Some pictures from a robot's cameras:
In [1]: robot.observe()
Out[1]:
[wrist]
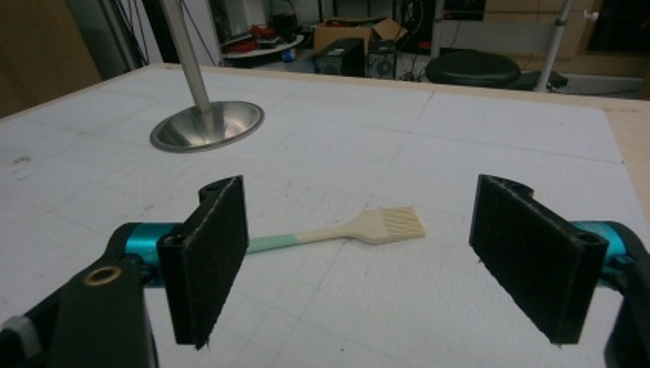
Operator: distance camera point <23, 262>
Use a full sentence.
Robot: Looking through the camera, point <23, 262> is about 10 in away.
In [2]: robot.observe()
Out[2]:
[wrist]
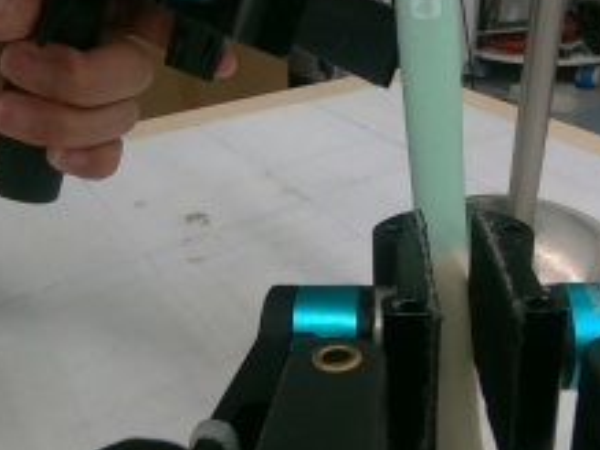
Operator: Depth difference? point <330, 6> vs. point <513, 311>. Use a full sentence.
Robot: Behind point <513, 311>, at a greater camera distance, sits point <330, 6>, by 5 in.
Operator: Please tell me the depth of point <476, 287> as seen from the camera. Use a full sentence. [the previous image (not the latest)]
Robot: The distance between the lens and point <476, 287> is 8 in.
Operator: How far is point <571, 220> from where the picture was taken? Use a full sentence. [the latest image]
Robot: The depth of point <571, 220> is 15 in.
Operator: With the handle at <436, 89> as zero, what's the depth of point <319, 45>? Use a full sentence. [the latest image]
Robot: Point <319, 45> sits deeper in the scene than the handle at <436, 89>, by 4 in.
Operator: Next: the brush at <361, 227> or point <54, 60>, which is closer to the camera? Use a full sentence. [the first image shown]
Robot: Of the brush at <361, 227> and point <54, 60>, the one in front from the camera's view is the brush at <361, 227>.
